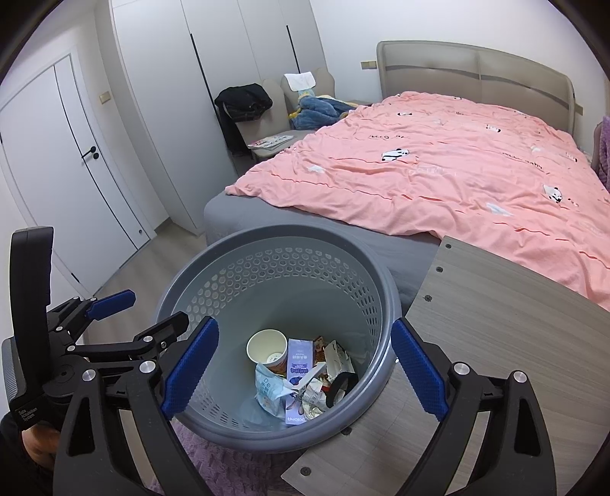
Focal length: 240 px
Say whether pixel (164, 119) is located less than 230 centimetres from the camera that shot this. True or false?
true
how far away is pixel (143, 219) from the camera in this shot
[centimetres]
around 166.3 centimetres
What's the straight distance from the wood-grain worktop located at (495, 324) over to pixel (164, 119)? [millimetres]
around 1683 millimetres
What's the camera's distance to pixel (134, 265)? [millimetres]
around 1559 millimetres
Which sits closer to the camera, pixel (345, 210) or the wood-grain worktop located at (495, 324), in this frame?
the wood-grain worktop located at (495, 324)
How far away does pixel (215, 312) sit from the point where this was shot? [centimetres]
around 31.8 centimetres
